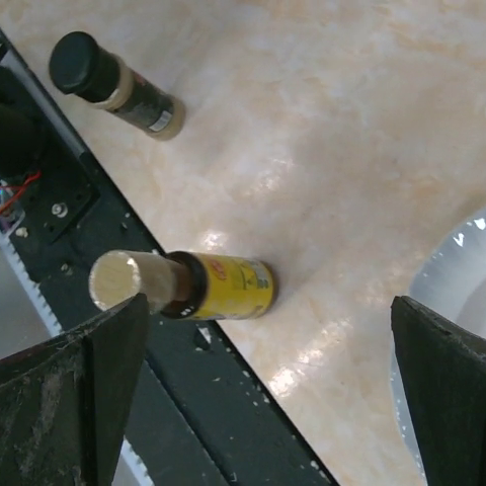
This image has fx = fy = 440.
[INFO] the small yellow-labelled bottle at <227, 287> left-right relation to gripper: left
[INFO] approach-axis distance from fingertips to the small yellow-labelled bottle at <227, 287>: 0.062 metres
